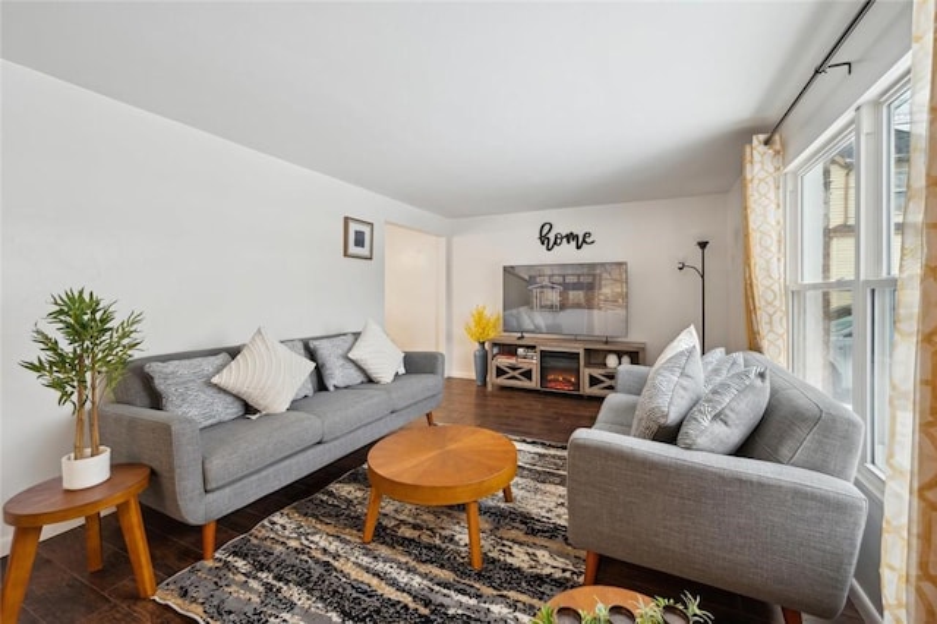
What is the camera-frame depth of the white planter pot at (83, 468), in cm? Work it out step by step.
Edges: (60, 468), (111, 468)
Real span across the line of sight ≈ 19.2 cm
Apparent span = 111 - 60 = 51 px
Focal length ≈ 390 px
Distance = focal length × real span / apparent span = 390 × 19.2 / 51 = 146.8 cm
